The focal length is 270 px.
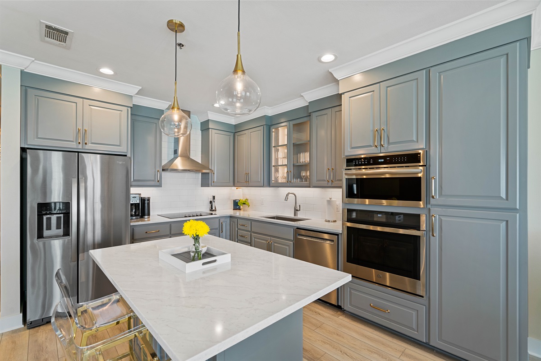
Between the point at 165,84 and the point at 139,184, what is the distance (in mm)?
1405

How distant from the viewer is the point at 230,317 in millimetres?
1065

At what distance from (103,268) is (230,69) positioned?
6.82 ft

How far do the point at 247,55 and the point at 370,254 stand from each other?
2192 millimetres

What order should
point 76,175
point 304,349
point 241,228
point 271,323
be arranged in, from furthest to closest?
point 241,228, point 76,175, point 304,349, point 271,323

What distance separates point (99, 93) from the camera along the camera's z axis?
3.09 metres

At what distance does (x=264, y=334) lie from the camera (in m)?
1.26

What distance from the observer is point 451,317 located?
2074mm

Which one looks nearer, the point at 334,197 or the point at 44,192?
the point at 44,192

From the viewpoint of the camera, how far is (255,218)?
3.81 metres

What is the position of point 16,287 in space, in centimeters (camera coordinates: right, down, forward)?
(-244, 103, 257)

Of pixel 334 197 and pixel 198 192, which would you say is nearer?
pixel 334 197

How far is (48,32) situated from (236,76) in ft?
5.75

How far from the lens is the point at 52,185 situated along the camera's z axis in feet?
8.80

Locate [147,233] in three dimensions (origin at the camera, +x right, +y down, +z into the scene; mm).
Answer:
(-1592, 684, 3459)

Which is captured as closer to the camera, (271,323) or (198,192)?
(271,323)

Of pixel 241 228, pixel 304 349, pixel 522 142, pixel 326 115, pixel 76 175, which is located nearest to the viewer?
pixel 522 142

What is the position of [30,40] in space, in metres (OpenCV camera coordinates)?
(-1.98, -1.15, 2.21)

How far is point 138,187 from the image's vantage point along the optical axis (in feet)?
13.0

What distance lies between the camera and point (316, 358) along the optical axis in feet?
7.01

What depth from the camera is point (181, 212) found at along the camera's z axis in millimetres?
4371

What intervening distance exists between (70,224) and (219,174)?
7.19ft

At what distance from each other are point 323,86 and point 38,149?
124 inches
